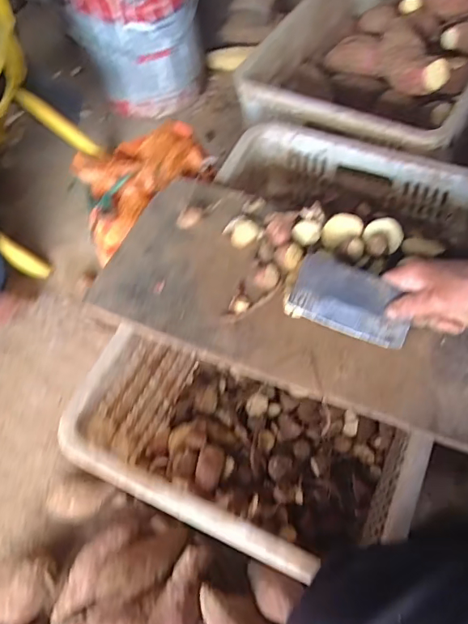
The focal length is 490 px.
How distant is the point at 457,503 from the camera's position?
2.227ft

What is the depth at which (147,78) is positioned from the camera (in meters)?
1.10

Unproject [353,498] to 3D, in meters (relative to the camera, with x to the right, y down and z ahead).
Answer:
(0.167, 0.259, 0.677)

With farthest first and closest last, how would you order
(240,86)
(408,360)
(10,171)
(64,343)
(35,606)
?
(10,171)
(64,343)
(240,86)
(35,606)
(408,360)

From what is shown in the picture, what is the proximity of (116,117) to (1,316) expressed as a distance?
57.6 centimetres

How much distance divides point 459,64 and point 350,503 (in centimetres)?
73.8

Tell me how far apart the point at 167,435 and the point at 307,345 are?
331 millimetres

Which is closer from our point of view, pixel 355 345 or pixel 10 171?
pixel 355 345

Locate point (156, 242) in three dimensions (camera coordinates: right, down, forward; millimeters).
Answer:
(-96, -87, 616)

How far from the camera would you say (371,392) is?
1.624 feet

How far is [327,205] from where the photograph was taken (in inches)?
30.66

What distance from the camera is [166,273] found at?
0.59 meters

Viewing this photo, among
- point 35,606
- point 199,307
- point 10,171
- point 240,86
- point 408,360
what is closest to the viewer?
point 408,360

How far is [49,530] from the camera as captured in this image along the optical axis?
2.437ft

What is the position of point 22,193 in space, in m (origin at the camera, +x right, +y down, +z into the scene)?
(-0.482, -0.270, 1.138)

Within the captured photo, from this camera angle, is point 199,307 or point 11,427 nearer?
point 199,307

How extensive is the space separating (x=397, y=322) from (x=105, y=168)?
0.45 metres

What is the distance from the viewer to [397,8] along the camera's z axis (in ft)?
2.85

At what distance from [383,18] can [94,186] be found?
0.64m

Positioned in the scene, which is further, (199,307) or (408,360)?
(199,307)

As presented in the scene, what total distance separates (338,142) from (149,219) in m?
0.29

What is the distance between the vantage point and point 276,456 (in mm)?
699

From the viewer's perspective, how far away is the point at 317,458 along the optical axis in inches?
27.41
